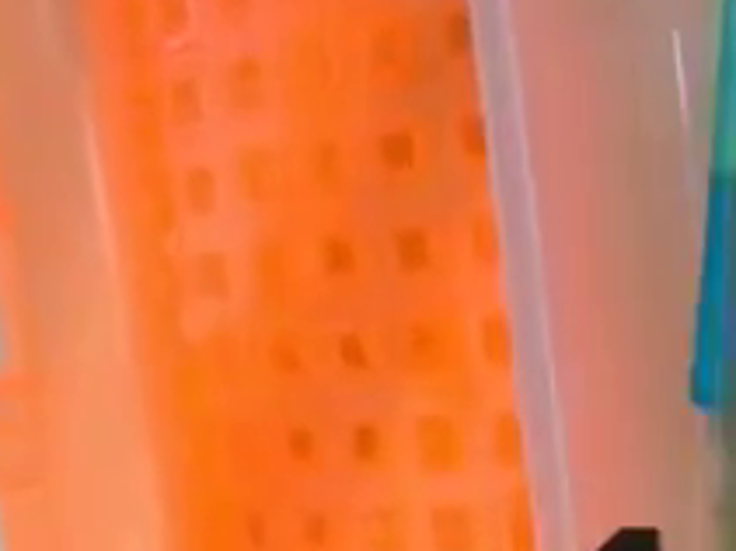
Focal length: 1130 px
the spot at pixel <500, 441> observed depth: 19.5 cm
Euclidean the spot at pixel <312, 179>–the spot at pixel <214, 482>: 6.8 cm
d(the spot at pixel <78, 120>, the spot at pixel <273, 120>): 4.9 cm
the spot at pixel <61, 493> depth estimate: 24.6 cm
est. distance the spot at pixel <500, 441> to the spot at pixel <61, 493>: 9.9 cm
